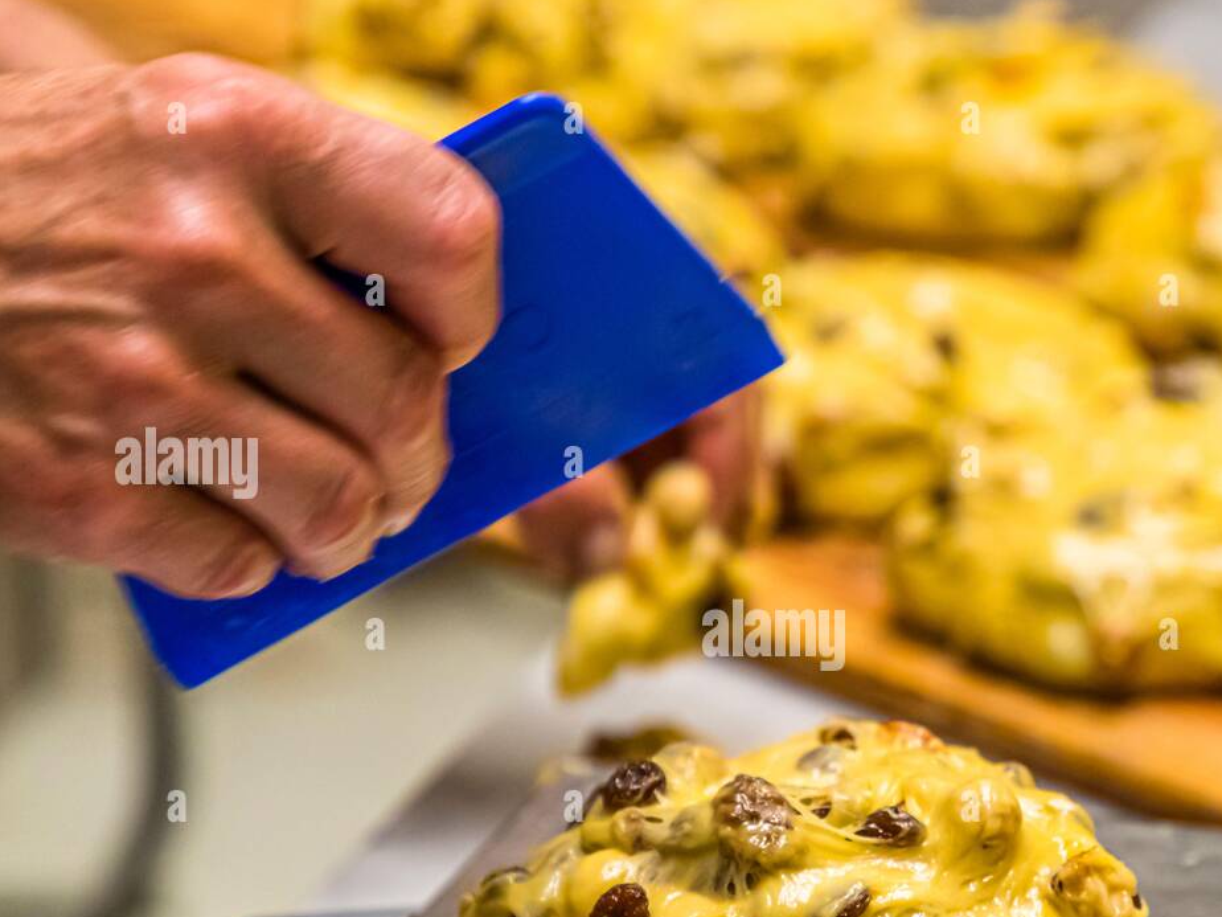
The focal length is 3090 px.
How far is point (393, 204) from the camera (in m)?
0.502
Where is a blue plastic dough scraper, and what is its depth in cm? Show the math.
Pixel: (537, 373)
Opposite edges: (196, 682), (671, 224)
Size in pixels = sqrt((671 - 196)^2 + (682 - 224)^2) = 660 px
True size ≈ 11.8 cm
Distance from the camera = focal length * true size / size in pixels = 3090 * 11.8 / 660 = 55.2 cm
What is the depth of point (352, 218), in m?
0.504
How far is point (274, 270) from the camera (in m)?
0.506
